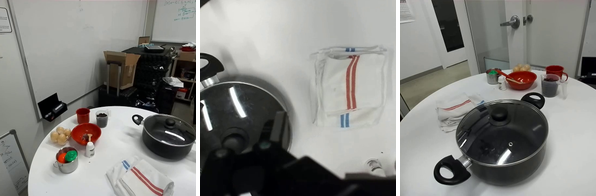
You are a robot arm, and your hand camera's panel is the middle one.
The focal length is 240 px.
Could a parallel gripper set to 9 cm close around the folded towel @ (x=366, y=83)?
No.
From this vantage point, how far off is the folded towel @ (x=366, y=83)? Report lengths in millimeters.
Around 595 mm.
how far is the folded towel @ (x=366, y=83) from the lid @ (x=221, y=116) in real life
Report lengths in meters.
Around 0.347 m.
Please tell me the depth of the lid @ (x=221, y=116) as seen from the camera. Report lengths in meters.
Around 0.523 m.
